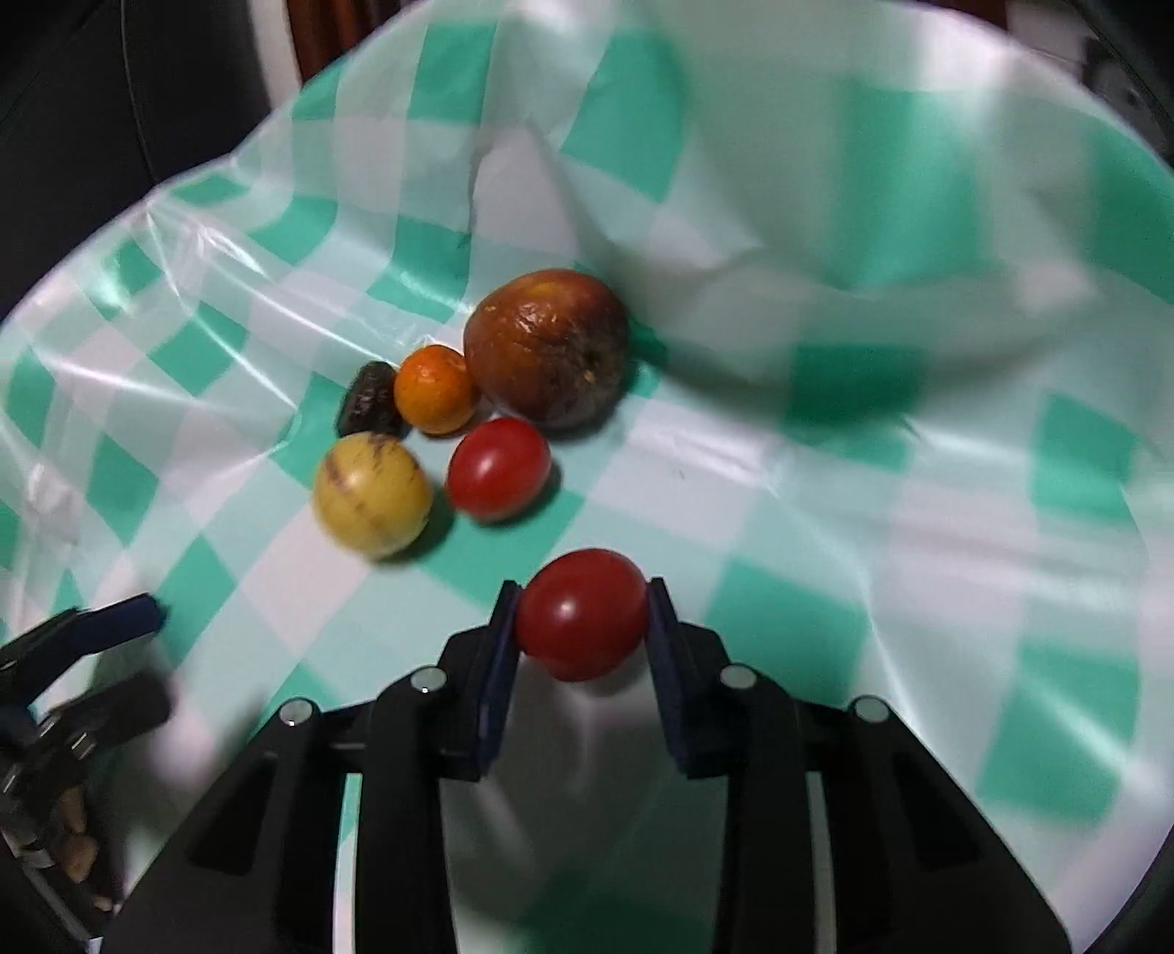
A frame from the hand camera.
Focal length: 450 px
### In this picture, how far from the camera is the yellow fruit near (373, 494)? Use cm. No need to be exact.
Roughly 13 centimeters.

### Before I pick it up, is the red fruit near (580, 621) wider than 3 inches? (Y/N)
N.

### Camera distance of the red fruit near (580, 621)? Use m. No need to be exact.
Roughly 0.10 meters.

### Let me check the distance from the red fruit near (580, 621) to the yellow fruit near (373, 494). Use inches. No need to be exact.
Roughly 3 inches.

